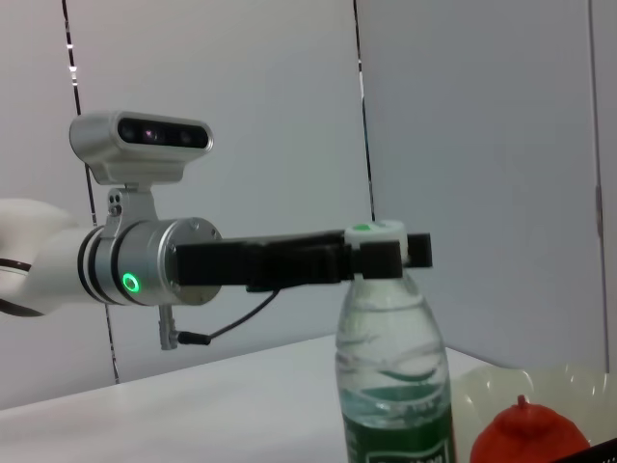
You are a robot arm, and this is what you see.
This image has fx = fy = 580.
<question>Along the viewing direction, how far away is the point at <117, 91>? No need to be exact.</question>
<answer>78 centimetres</answer>
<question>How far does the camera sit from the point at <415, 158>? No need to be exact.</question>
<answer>81 centimetres</answer>
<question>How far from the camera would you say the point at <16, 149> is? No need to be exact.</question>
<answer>74 centimetres</answer>
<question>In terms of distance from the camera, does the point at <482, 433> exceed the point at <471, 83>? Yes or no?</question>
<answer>no</answer>
